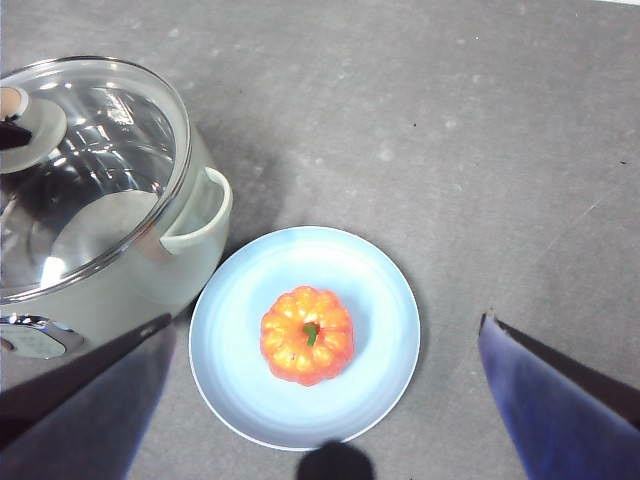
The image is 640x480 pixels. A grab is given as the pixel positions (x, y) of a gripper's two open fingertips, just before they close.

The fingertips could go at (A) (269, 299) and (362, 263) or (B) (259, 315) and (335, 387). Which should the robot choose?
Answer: B

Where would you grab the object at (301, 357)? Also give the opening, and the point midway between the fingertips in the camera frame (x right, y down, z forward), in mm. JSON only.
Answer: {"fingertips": [[256, 357], [357, 318]], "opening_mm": 90, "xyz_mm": [-17, 83, 377]}

